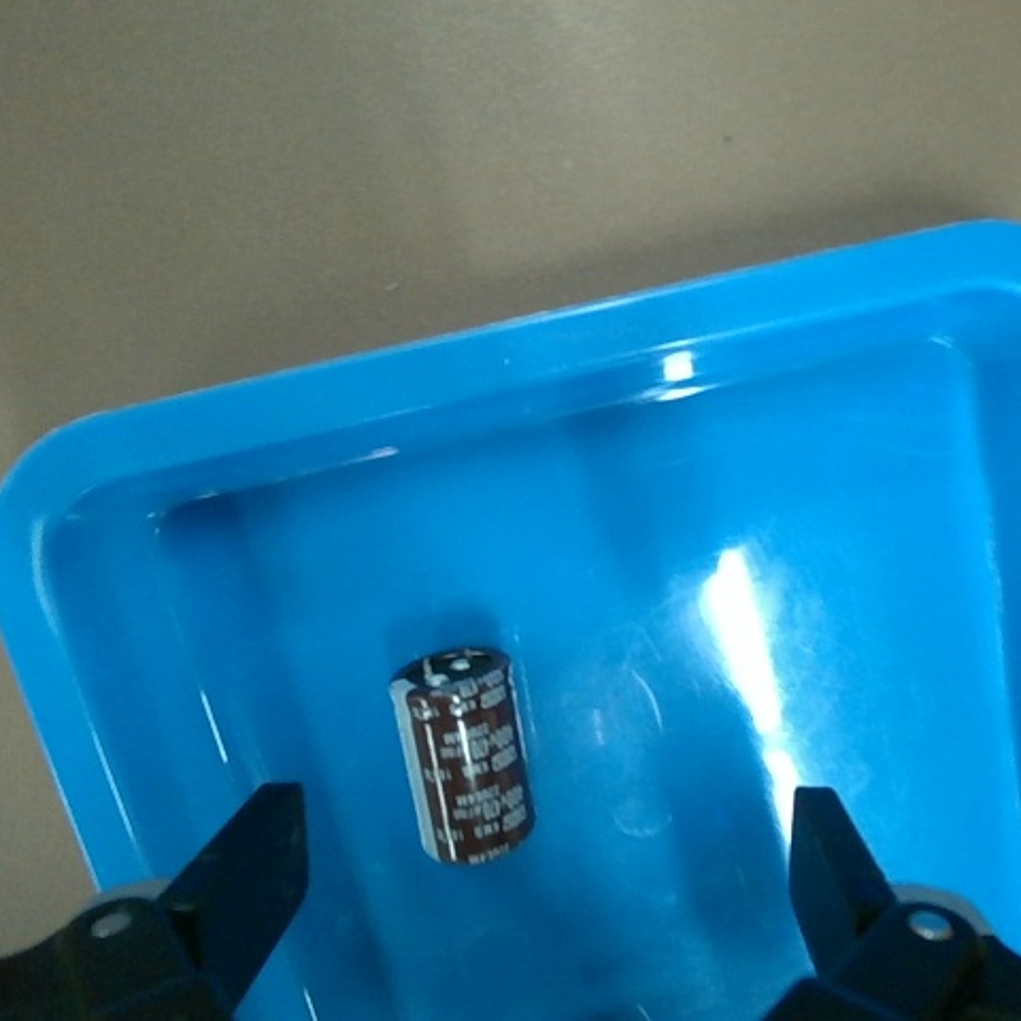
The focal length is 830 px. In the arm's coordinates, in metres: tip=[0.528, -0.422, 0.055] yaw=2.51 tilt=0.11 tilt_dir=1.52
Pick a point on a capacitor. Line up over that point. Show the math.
Capacitor: pixel (454, 696)
Going straight down, the gripper lands at: (548, 707)
Offset right in the image: about -0.022 m
Offset up in the image: about 0.015 m
Image right, in the arm's axes = (cos(yaw), sin(yaw)) = (cos(2.51), sin(2.51)) = (-0.807, 0.590)
Image up, in the arm's axes = (-sin(yaw), cos(yaw)) = (-0.590, -0.807)
Move = offset right * image right + offset up * image up = -0.022 * (-0.807, 0.590) + 0.015 * (-0.590, -0.807) = (0.009, -0.025) m
Goal = tip + move = (0.528, -0.422) + (0.009, -0.025) = (0.537, -0.447) m
Distance to move = sqrt(0.009^2 + (-0.025)^2) = 0.027 m
Already lined up (within 0.02 m)? 0.027 >= 0.02, so no
